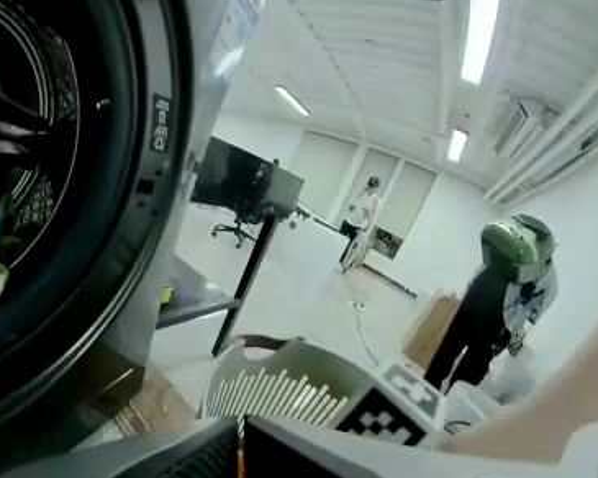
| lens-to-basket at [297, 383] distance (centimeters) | 37.5 |
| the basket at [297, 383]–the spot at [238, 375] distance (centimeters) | 11.9 |
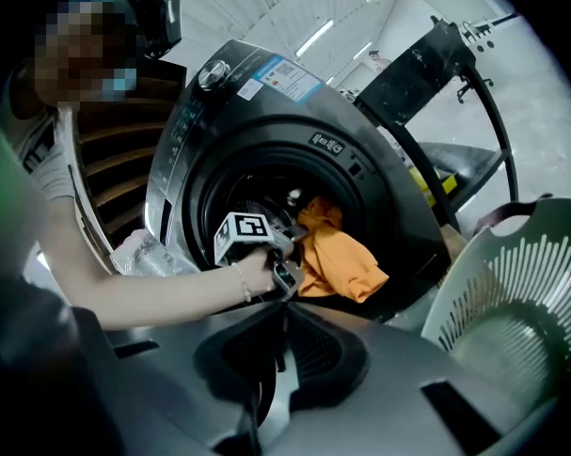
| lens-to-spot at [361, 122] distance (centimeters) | 18.9 |
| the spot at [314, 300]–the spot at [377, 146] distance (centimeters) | 40.4 |
